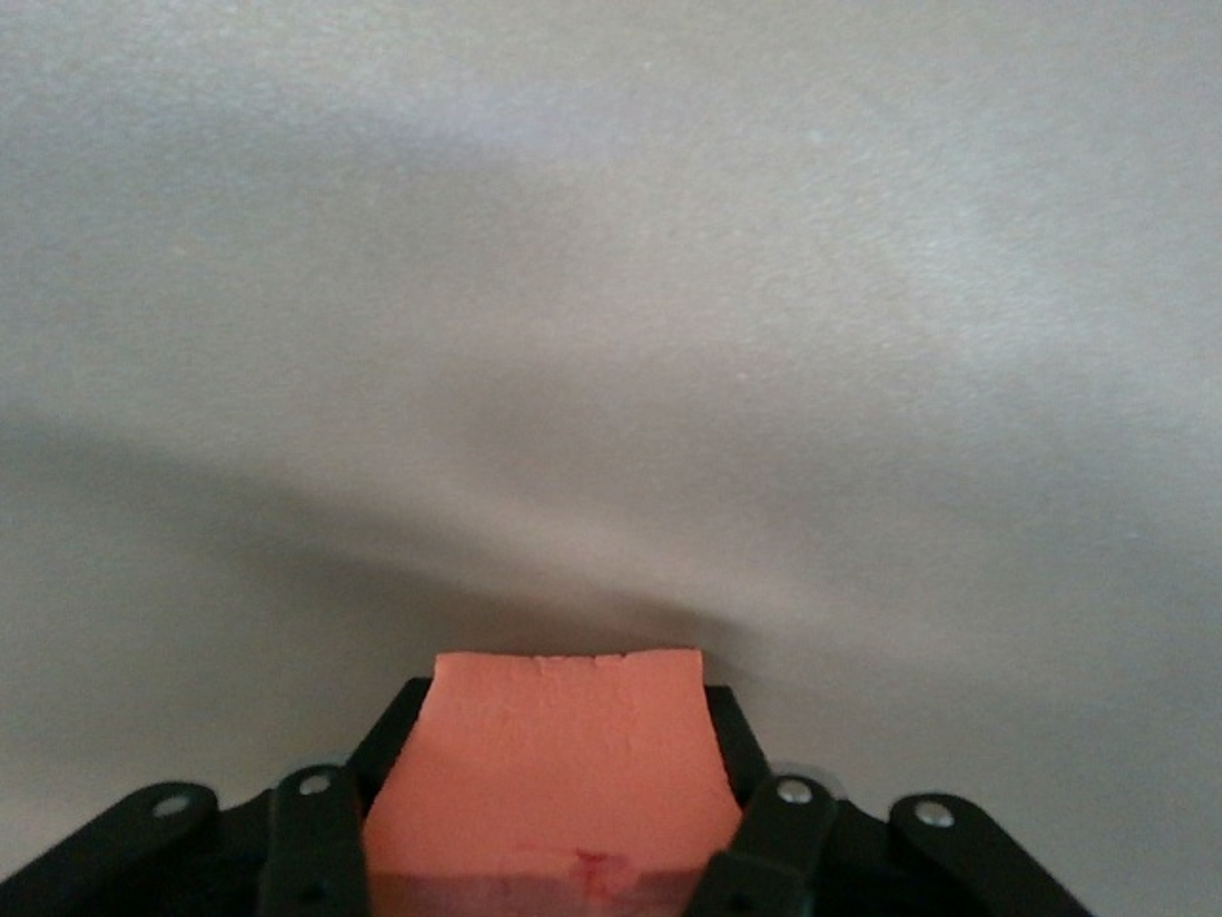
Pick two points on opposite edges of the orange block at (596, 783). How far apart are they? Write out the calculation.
Real span ≈ 5.4 cm
Edge pixels: (386, 783), (728, 783)
Span in the image = 728 − 386 = 342 px
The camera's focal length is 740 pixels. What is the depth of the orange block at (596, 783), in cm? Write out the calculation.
Distance from the camera = focal length × real span ÷ span in the image = 740 × 5.4 ÷ 342 = 11.7 cm
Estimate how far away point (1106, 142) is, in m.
0.125
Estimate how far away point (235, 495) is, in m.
0.139
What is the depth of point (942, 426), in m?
0.138
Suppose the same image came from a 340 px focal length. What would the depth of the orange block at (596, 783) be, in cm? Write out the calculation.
Distance from the camera = focal length × real span ÷ span in the image = 340 × 5.4 ÷ 342 = 5.4 cm
